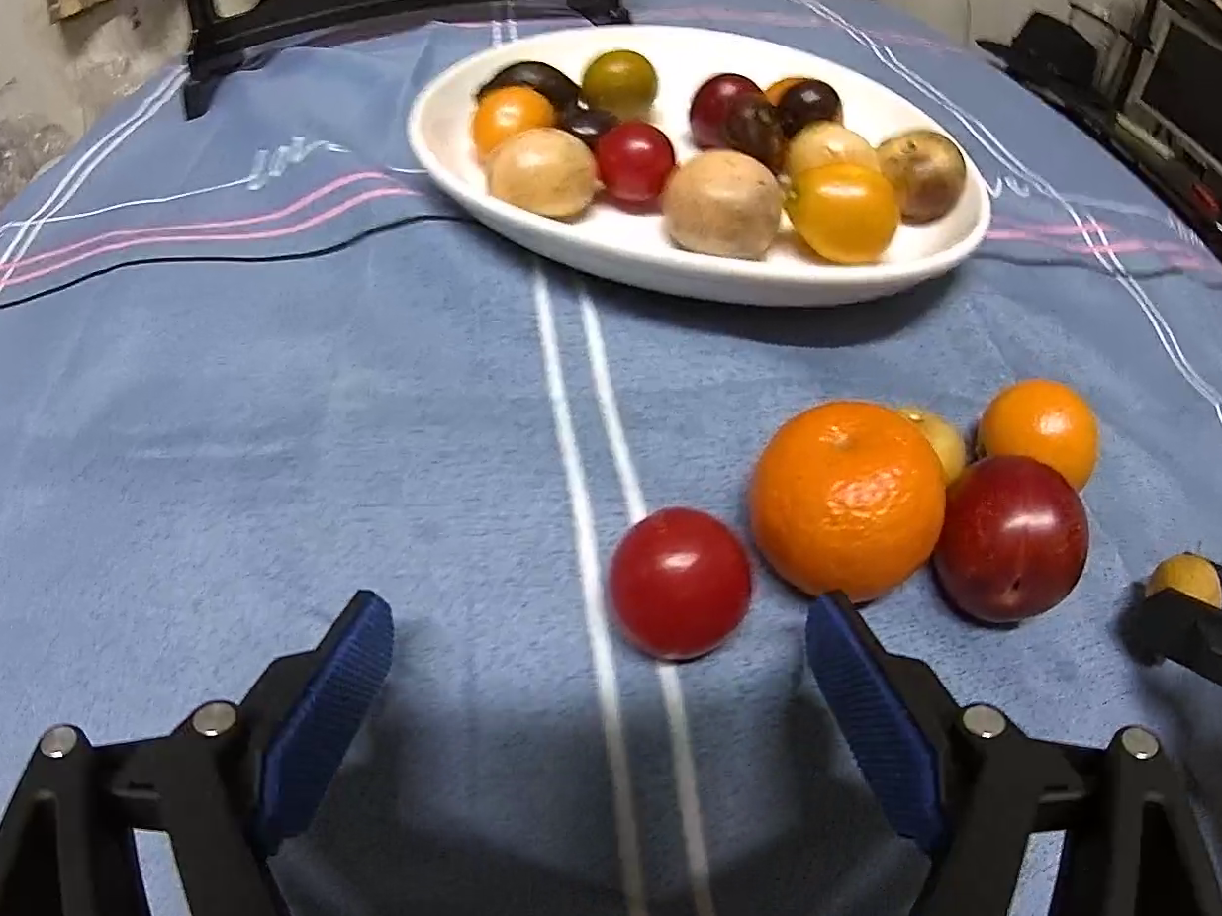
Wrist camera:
1. Camera-to-white oval plate range? Round it.
The white oval plate sits about 6 in away.
2. How wide is the small red fruit from the gripper's point of view? Round it.
Somewhere near 1 in.
3. What distance separates the red plum from the camera? Round it.
Approximately 4 in.
4. So how far away from us is the large tangerine in this picture? Round it.
About 5 in from the camera.
